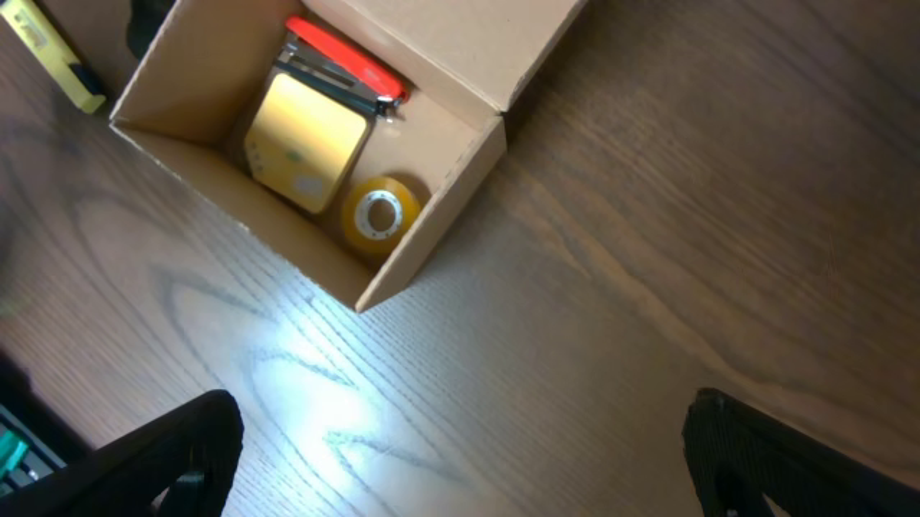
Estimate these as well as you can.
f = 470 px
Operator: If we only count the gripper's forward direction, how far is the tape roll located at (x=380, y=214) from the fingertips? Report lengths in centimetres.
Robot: About 25 centimetres
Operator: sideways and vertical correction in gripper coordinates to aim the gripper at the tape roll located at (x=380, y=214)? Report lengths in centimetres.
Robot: 6 centimetres to the left; 4 centimetres down
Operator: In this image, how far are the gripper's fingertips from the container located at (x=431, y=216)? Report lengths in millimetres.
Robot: About 171 millimetres
